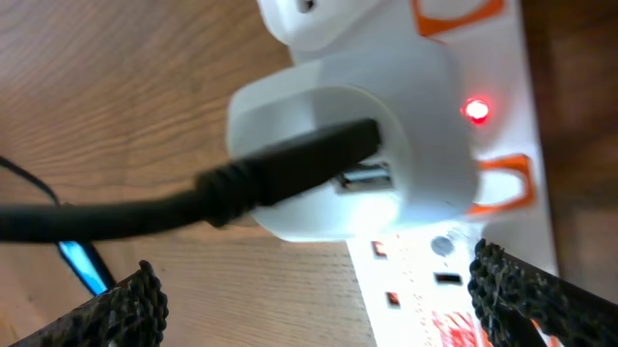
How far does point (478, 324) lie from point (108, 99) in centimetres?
25.8

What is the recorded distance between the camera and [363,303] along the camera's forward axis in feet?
0.544

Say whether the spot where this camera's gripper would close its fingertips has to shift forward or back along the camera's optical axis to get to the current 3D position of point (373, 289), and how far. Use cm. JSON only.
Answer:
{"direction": "forward", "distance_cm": 3.1}

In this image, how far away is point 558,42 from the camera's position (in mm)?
91

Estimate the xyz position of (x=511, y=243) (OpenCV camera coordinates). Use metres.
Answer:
(0.064, 0.022, 0.096)

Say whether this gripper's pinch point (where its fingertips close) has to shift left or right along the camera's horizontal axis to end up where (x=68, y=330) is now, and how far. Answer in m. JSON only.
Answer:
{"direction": "left", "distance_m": 0.048}

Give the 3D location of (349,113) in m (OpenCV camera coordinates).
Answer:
(0.009, -0.013, 0.069)

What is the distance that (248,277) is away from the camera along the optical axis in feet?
0.694

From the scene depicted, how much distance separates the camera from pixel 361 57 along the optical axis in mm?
73

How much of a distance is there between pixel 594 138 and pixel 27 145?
470 mm

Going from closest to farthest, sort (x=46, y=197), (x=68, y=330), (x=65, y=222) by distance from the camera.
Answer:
1. (x=65, y=222)
2. (x=68, y=330)
3. (x=46, y=197)

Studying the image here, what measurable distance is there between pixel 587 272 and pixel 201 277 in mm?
230

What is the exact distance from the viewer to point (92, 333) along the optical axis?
69 mm

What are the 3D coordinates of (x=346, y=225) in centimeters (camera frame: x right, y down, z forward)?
(1.0, 1.4, 8.0)

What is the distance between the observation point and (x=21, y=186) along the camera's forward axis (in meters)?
0.406

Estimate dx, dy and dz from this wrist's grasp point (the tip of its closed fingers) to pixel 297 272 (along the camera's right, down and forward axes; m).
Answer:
(-0.005, 0.024, 0.089)

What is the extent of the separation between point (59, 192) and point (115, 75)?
8.29 inches

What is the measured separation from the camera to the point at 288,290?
19.4cm

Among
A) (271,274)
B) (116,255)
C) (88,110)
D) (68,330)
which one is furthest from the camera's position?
(116,255)

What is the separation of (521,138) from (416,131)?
0.044m

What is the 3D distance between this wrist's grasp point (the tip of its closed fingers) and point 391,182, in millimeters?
45

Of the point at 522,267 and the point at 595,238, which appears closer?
the point at 522,267

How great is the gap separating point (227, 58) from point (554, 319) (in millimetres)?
159

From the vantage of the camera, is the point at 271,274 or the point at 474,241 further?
the point at 271,274

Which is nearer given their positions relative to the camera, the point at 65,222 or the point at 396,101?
the point at 65,222

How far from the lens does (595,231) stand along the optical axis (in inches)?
4.00

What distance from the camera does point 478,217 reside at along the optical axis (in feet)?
0.317
